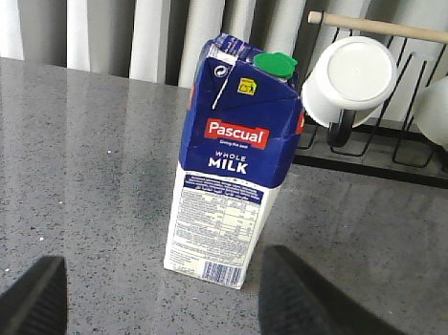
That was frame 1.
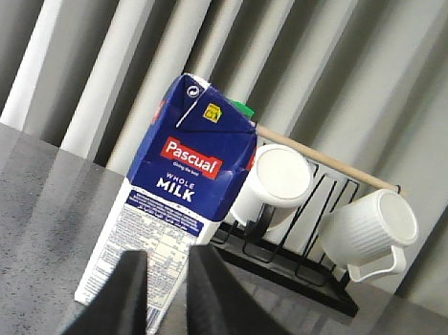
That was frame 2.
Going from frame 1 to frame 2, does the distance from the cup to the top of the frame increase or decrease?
increase
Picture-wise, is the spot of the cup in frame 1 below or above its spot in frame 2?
above
